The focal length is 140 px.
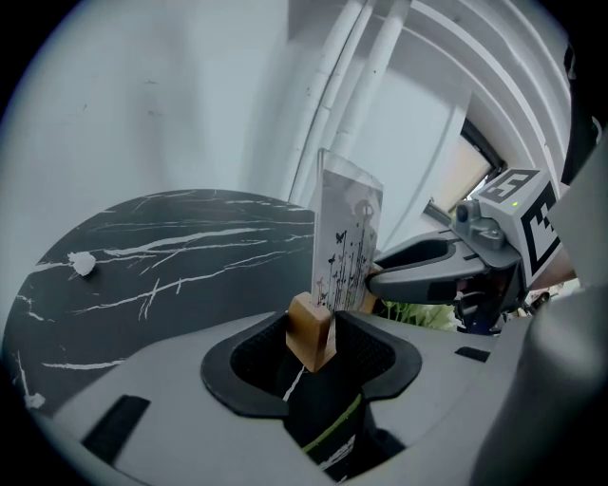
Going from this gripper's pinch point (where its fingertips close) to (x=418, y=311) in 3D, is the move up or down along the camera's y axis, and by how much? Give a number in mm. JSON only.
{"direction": "down", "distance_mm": 50}

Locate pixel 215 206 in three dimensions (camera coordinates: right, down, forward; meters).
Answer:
(-0.218, -0.088, 0.305)

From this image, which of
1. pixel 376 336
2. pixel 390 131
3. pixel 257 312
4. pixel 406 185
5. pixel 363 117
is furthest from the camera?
pixel 406 185

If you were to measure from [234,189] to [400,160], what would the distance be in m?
0.934

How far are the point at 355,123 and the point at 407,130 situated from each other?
39.2cm

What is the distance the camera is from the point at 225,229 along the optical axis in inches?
9.92

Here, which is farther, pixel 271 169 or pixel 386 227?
pixel 386 227

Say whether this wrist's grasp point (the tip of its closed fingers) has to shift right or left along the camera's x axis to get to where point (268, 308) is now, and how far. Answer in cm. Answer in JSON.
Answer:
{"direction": "left", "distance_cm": 5.3}

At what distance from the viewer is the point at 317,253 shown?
0.300ft

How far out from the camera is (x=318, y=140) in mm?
515

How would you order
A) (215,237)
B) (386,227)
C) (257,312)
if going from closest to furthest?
(257,312)
(215,237)
(386,227)

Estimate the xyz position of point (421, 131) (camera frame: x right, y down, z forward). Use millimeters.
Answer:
(637, -619, 542)

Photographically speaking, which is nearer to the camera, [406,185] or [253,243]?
[253,243]

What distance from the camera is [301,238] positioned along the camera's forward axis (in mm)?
310

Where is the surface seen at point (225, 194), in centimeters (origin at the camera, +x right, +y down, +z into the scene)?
(-23.6, -14.4, 37.6)

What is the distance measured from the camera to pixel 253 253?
0.226 m

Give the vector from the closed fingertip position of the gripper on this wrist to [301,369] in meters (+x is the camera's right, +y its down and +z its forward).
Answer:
(-0.012, 0.071, 0.003)

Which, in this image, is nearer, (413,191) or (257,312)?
(257,312)

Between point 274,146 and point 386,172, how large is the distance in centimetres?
61.7

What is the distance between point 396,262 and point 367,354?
0.111 meters

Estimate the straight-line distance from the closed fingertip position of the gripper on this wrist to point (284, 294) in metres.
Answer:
0.083

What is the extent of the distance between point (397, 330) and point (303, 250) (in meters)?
0.223

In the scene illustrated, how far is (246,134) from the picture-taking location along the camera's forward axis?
591mm

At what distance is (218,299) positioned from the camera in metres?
0.145

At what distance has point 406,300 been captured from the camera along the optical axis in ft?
0.320

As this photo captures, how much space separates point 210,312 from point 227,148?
2.190 feet

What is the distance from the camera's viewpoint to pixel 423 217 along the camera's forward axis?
3.426 feet
